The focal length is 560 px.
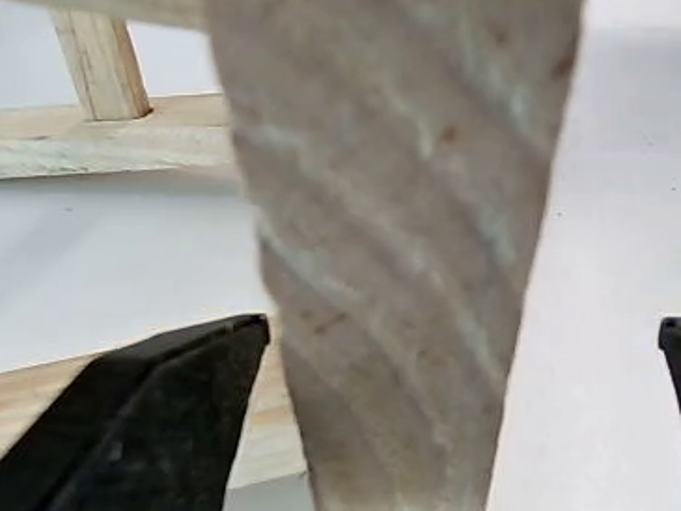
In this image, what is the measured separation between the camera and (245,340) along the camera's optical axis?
0.305 feet

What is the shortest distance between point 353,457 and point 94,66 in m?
0.245

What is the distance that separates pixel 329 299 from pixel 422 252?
0.014m

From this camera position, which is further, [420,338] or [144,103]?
[144,103]

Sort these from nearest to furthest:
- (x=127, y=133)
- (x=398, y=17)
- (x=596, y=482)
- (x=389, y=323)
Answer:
1. (x=398, y=17)
2. (x=389, y=323)
3. (x=596, y=482)
4. (x=127, y=133)

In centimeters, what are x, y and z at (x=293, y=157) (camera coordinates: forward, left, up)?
(6.3, 0.5, 1.0)

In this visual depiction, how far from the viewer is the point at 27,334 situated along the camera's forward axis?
21.3cm

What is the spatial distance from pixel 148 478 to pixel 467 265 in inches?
1.76

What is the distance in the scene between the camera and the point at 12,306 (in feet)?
0.744

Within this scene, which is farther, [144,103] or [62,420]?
[144,103]

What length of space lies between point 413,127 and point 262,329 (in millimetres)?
52

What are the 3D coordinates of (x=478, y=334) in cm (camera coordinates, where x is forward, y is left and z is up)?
(7.3, -1.8, -1.1)

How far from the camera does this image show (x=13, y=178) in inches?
11.84

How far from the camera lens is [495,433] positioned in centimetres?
8.2

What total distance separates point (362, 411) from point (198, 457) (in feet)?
0.075

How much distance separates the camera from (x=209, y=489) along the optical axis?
84 millimetres

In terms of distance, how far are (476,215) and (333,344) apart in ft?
0.089

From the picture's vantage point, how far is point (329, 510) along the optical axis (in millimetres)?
96

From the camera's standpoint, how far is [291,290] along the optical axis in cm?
7.3

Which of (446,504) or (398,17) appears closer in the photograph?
(398,17)

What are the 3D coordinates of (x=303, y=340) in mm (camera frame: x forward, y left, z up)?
(78, 5, -12)

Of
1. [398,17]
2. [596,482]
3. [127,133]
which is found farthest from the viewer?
[127,133]

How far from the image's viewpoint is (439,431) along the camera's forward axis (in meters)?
0.083
